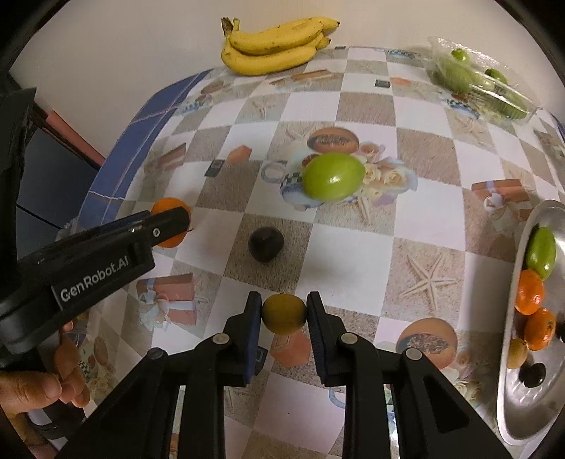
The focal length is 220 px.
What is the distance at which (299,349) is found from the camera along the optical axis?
0.144 m

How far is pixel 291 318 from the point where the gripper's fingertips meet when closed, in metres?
0.021

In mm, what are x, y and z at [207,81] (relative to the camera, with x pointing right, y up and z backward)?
(-155, 340, -343)

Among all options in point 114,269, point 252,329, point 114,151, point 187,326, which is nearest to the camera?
point 114,269

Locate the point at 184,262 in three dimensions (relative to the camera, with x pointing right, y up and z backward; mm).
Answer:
(-97, -20, -200)

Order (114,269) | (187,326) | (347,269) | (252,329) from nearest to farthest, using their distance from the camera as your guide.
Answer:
(114,269) < (252,329) < (347,269) < (187,326)

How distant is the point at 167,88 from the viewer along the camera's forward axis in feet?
1.418

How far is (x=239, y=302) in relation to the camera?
170 mm

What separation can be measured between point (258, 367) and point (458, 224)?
0.647ft

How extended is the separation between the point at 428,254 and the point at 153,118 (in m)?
0.547

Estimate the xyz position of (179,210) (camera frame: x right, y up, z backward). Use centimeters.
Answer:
(-7.0, 2.2, -13.6)

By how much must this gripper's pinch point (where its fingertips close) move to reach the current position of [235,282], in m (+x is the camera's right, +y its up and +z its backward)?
(-0.040, 0.003, -0.047)

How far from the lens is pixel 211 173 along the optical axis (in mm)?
229

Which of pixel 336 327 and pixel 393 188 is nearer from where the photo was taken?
pixel 336 327

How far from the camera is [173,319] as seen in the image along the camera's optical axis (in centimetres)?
18.2

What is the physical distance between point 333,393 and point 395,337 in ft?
0.196

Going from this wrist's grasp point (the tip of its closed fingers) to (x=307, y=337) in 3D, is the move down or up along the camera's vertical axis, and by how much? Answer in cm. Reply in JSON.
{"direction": "down", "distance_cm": 3.1}

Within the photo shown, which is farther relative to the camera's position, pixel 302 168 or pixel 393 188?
pixel 302 168

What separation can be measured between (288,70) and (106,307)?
459 mm

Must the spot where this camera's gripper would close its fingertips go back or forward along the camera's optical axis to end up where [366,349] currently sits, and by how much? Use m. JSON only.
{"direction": "back", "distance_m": 0.060}

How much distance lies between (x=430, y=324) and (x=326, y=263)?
0.094 m

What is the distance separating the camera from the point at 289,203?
0.186m

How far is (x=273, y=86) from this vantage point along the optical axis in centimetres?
25.7

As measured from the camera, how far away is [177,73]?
0.399 m

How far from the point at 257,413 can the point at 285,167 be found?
22.1 centimetres

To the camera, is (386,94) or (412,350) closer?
(412,350)

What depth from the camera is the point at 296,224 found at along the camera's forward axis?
0.178 meters
